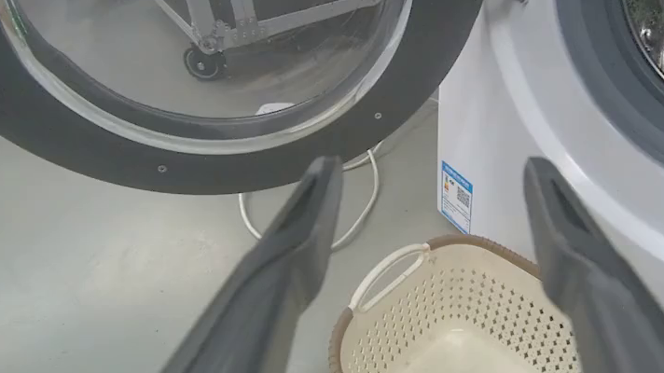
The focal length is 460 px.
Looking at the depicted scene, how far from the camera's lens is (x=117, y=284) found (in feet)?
2.532

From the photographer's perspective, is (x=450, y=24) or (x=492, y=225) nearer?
(x=450, y=24)

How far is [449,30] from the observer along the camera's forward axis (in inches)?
16.33

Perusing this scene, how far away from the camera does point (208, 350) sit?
6.9 centimetres

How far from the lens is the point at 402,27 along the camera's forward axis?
0.329 metres

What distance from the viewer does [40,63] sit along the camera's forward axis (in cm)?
33.4

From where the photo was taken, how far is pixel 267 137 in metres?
0.377

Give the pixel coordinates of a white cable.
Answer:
(374,195)

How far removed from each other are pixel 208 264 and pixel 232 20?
51.5 cm

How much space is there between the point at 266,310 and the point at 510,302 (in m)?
0.523

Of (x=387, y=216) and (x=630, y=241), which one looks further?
(x=387, y=216)

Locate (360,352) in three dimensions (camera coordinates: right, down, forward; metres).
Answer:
(0.032, 0.180, 0.516)

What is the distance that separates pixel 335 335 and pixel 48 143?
0.990 feet

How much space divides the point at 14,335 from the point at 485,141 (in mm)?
704

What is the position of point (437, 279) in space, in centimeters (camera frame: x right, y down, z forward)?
(12.9, 11.4, 55.9)

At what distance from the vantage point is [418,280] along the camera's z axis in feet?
1.776

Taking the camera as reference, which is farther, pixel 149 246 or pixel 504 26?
pixel 149 246

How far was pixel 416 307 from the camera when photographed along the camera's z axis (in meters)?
0.566
